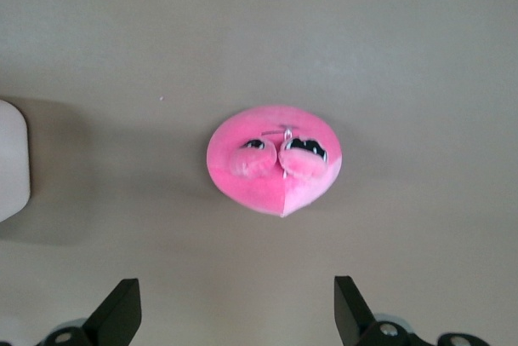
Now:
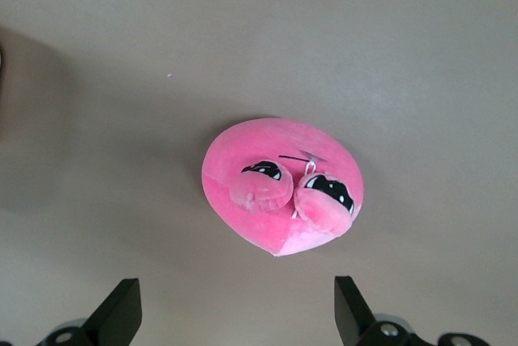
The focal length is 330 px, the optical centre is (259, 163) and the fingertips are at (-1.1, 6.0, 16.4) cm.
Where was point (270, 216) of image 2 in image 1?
[267, 181]
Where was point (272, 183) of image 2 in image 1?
[259, 152]
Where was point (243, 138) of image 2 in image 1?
[232, 129]
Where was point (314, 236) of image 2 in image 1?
[306, 188]
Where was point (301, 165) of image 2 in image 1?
[281, 136]
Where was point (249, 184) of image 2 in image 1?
[242, 157]
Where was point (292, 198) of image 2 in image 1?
[277, 160]
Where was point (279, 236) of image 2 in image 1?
[278, 195]
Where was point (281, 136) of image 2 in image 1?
[261, 119]
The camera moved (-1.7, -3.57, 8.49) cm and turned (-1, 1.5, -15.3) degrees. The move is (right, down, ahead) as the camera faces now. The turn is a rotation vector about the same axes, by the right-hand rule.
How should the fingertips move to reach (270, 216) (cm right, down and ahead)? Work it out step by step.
Match in image 1: (267, 181)
Lens distortion: small
With the camera's turn undone = (267, 181) rotated by (1, -1.5, 15.3) degrees = (254, 176)
Shift in y = 176 − 216 = -40 px
Pixels from centre = 176 − 163 = 13 px
Depth = (focal length × move down − pixels from centre × move ahead) / shift = (330 × (-3.57) − 13 × 8.49) / (-40) = (-1178.1 − 110.37) / (-40) = -1288.47 / (-40) = 32.2 cm
Right of the camera = (x − centre x) × depth / focal length = (270 − 259) × 32.2 / 330 = 1.1 cm
Down from the camera = (y − centre y) × depth / focal length = (216 − 163) × 32.2 / 330 = 5.2 cm
Offset = (right, down, depth) − fingertips = (1.1, 5.2, 32.2) − (-1.1, 6.0, 16.4) = (2.2, -0.8, 15.8) cm
Would the fingertips close on that exact spot? no
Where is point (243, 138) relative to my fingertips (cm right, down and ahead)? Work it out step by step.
Match in image 1: (232, 129)
Lens distortion: small
With the camera's turn undone = (232, 129) rotated by (1, -1.5, 15.3) degrees = (234, 116)
Shift in y = 116 − 138 = -22 px
Pixels from centre = 116 − 163 = -47 px
Depth = (focal length × move down − pixels from centre × move ahead) / shift = (330 × (-3.57) − (-47) × 8.49) / (-22) = (-1178.1 − (-399.03)) / (-22) = -779.07 / (-22) = 35.4 cm
Right of the camera = (x − centre x) × depth / focal length = (243 − 259) × 35.4 / 330 = -1.7 cm
Down from the camera = (y − centre y) × depth / focal length = (138 − 163) × 35.4 / 330 = -2.7 cm
Offset = (right, down, depth) − fingertips = (-1.7, -2.7, 35.4) − (-1.1, 6.0, 16.4) = (-0.6, -8.7, 19.0) cm
Would the fingertips close on that exact spot? no
